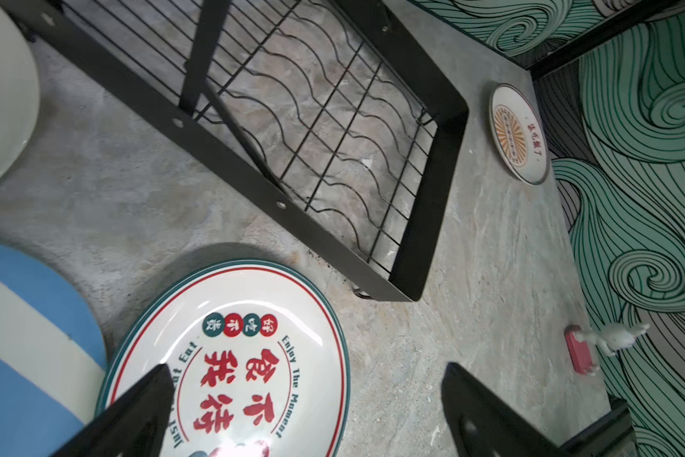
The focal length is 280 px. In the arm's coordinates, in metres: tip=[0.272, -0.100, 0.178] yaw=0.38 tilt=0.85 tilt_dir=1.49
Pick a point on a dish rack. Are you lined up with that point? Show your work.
Dish rack: at (261, 56)
Spot straight below the gripper: (215, 330)
Error right in the picture ≈ 0.025 m
Error up in the picture ≈ 0.256 m
Picture right, in the arm's axes = (cos(yaw), sin(yaw)) = (cos(0.38), sin(0.38)) = (0.929, 0.371)
Picture up, in the arm's axes = (-sin(yaw), cos(yaw)) = (-0.371, 0.929)
Move = error right * picture right + error up * picture up = 0.025 * (0.929, 0.371) + 0.256 * (-0.371, 0.929) = (-0.072, 0.247) m
Target = tip + move = (0.272, -0.100) + (-0.072, 0.247) = (0.200, 0.147) m
Length of the move = sqrt((-0.072)^2 + 0.247^2) = 0.257 m
Lined up (within 0.02 m)? 0.257 >= 0.02, so no
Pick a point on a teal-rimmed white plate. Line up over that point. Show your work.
Teal-rimmed white plate: at (242, 328)
Spot straight below the gripper: (215, 330)
Error right in the picture ≈ 0.023 m
Error up in the picture ≈ 0.001 m
Picture right, in the arm's axes = (cos(yaw), sin(yaw)) = (cos(0.38), sin(0.38)) = (0.929, 0.371)
Picture up, in the arm's axes = (-sin(yaw), cos(yaw)) = (-0.371, 0.929)
Move = error right * picture right + error up * picture up = 0.023 * (0.929, 0.371) + 0.001 * (-0.371, 0.929) = (0.021, 0.009) m
Target = tip + move = (0.272, -0.100) + (0.021, 0.009) = (0.293, -0.091) m
Length of the move = sqrt(0.021^2 + 0.009^2) = 0.023 m
Already lined up (within 0.02 m)? 0.023 >= 0.02, so no
